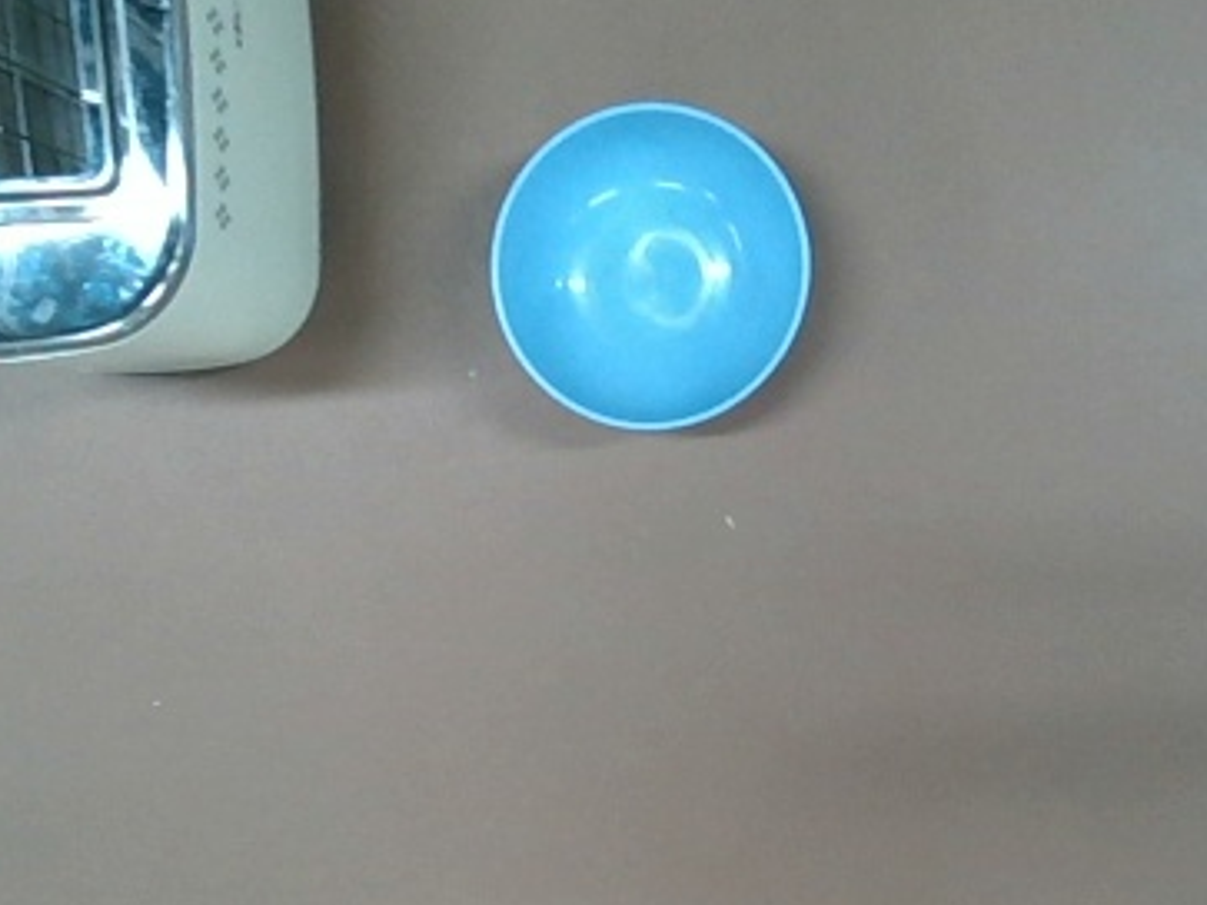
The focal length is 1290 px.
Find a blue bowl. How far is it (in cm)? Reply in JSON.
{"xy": [646, 271], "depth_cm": 57.7}
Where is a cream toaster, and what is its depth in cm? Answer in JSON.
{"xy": [14, 81], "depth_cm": 43.6}
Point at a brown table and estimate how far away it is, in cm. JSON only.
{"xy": [1162, 680], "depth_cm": 61.4}
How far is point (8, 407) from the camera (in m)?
0.61
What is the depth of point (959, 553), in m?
0.61
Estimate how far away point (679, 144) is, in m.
0.56
